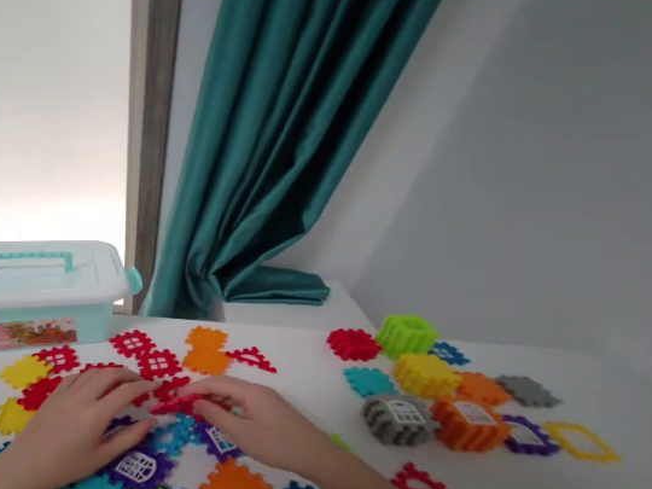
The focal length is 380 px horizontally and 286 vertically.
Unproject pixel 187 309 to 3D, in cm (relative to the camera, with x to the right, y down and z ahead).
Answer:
(-44.1, 29.5, 123.5)

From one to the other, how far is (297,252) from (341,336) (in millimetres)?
690

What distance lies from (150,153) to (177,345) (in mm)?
699

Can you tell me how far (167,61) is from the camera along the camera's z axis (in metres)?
0.804

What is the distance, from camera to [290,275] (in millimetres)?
1219

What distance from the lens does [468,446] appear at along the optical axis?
471 millimetres

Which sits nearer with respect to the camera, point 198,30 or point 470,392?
point 470,392

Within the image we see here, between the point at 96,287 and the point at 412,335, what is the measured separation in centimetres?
42.3

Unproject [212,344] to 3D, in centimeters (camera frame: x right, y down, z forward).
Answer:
(-14.2, 18.2, 49.9)

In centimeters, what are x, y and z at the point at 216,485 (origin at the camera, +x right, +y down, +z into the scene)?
(-8.7, 29.0, 31.5)

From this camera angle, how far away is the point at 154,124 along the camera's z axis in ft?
2.819

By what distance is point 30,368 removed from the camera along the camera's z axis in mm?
347

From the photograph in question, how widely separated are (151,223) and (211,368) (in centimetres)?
73.1

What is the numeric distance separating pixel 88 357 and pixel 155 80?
31.68 inches

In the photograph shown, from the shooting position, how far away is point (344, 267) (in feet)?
4.304

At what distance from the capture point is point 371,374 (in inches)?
21.23

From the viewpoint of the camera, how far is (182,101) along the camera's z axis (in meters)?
0.891

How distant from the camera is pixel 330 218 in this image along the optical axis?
120.8 centimetres

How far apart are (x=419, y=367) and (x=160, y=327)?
330mm
